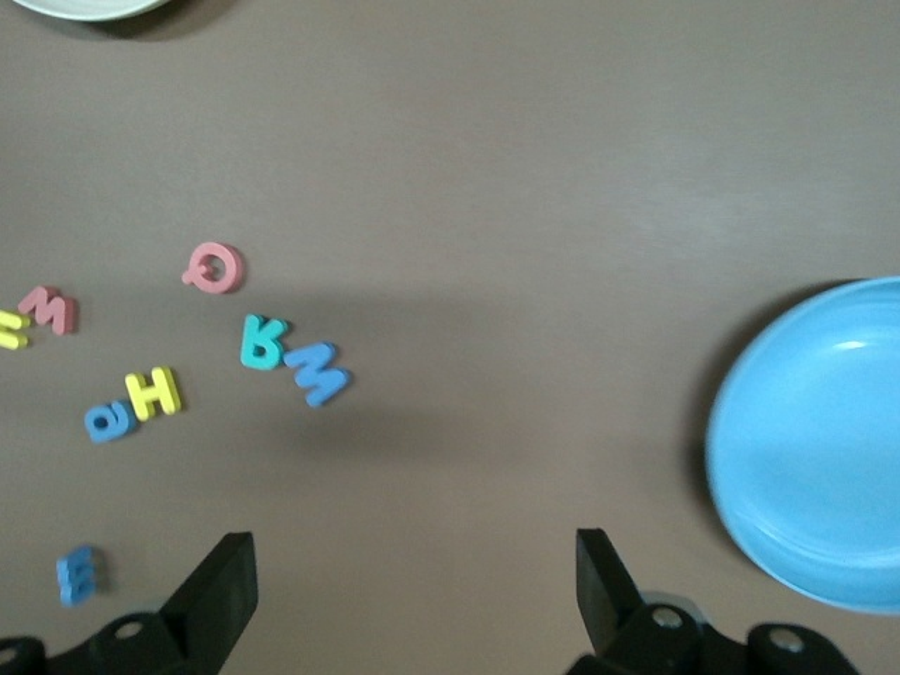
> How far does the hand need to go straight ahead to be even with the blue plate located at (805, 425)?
About 15.9 cm
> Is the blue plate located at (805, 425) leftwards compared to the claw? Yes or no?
No
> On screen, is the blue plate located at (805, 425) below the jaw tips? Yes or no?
No
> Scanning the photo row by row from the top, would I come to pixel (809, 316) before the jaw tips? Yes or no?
Yes
